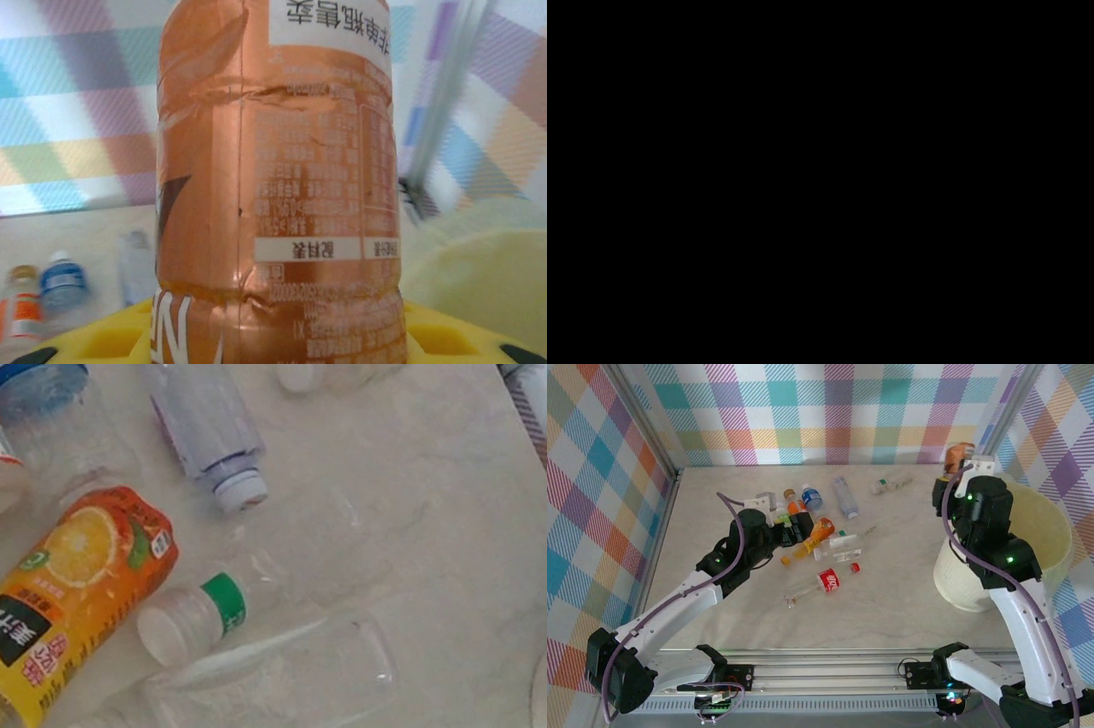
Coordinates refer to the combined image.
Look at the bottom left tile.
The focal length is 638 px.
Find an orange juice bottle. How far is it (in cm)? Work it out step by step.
Location: (54, 594)
Edges: (22, 560), (107, 638)
Span in pixels = sqrt((107 - 22)^2 + (638 - 560)^2) = 115 px
Physical span ≈ 5.4 cm
Depth = focal length * physical span / span in pixels = 638 * 5.4 / 115 = 30.0 cm
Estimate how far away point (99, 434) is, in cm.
35.9
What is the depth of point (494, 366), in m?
0.82
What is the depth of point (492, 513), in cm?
63.8
